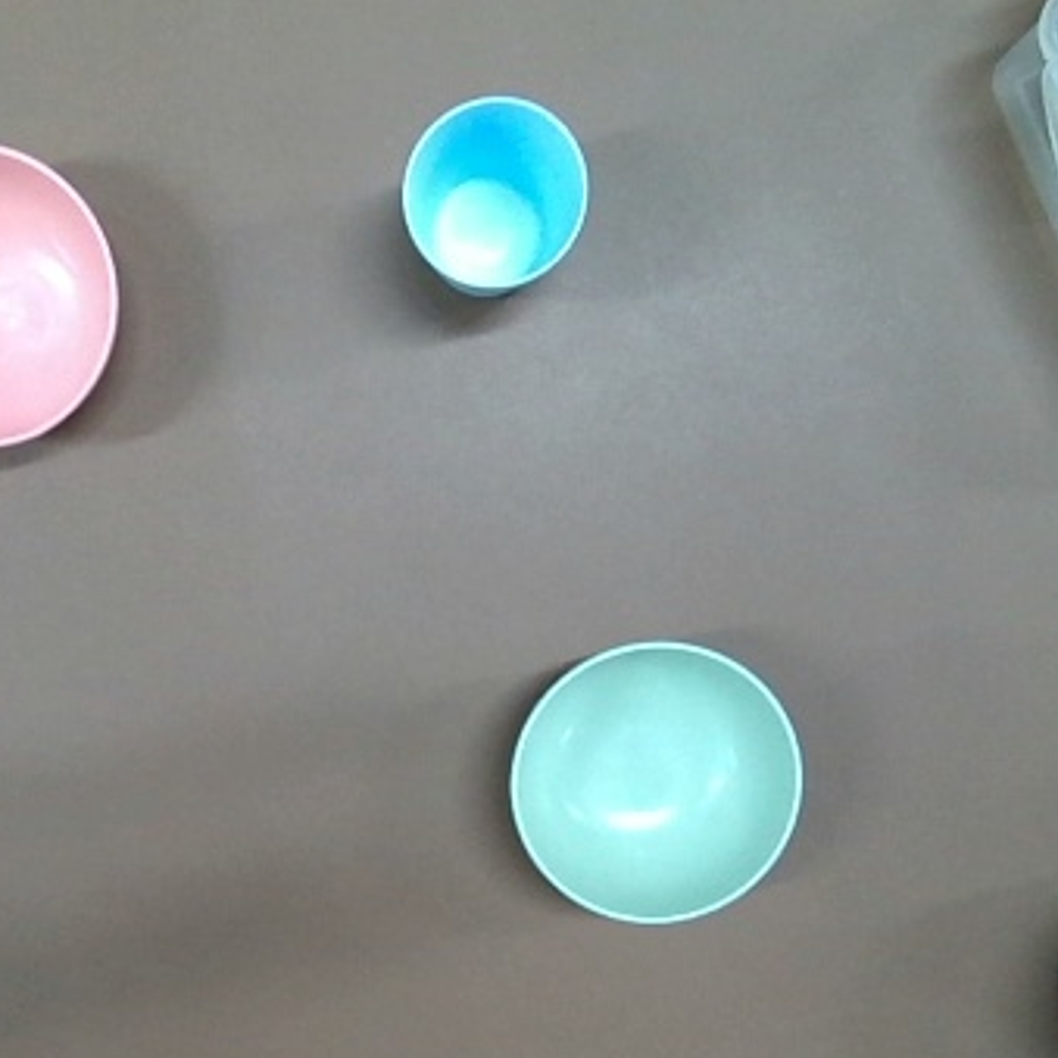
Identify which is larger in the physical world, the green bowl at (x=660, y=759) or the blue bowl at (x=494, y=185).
the green bowl
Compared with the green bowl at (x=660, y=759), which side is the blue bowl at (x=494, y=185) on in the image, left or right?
left
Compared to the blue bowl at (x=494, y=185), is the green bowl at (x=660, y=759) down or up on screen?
down
